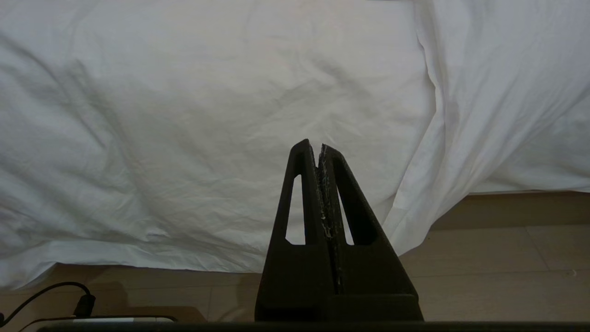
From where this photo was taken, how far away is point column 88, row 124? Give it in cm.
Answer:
40.7 centimetres.
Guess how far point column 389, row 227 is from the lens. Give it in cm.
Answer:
39.8 centimetres.
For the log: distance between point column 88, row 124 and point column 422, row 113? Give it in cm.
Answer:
44.5 centimetres.
